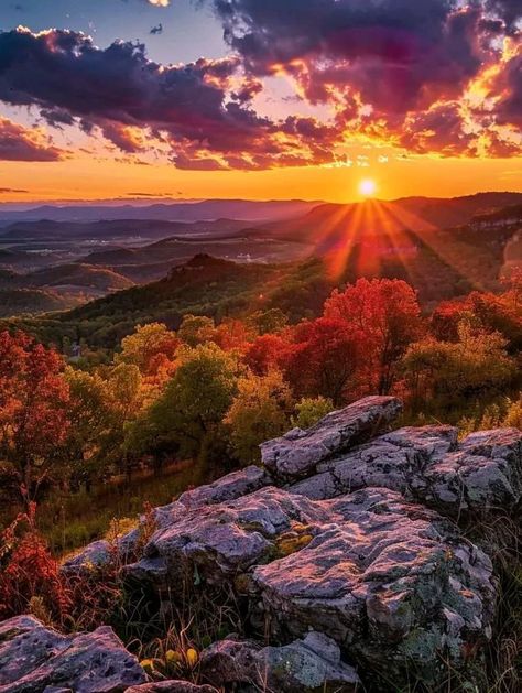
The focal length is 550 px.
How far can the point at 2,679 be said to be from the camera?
5645 millimetres

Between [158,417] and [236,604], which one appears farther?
[158,417]

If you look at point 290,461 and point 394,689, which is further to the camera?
point 290,461

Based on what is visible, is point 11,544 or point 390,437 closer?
point 11,544

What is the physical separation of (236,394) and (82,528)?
1434cm

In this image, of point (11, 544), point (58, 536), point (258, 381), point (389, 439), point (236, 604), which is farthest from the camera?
point (258, 381)

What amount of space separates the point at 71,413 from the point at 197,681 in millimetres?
39385

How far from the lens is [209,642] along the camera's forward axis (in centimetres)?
650

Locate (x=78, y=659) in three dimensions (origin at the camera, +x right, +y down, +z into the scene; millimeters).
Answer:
(-1888, 3241, 5668)

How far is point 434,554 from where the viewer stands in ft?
19.7

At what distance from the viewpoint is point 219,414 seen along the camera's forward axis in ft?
126

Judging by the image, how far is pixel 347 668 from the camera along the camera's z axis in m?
5.40

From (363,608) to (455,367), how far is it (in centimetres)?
3125

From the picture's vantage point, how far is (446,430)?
38.7 ft

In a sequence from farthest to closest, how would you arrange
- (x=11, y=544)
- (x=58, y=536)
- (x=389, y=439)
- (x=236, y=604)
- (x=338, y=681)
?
(x=58, y=536) > (x=389, y=439) > (x=11, y=544) > (x=236, y=604) > (x=338, y=681)

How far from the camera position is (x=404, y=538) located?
6.72 metres

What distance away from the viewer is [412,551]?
625 cm

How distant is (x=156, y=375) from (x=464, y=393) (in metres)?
36.5

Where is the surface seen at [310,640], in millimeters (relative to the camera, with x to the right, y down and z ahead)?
(508, 3051, 5676)

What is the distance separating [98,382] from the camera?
145ft

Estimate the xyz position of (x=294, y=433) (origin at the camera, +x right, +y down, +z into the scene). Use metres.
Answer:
(0.87, 2.26, 14.22)

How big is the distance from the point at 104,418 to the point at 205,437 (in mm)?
10393

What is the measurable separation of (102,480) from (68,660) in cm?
4284
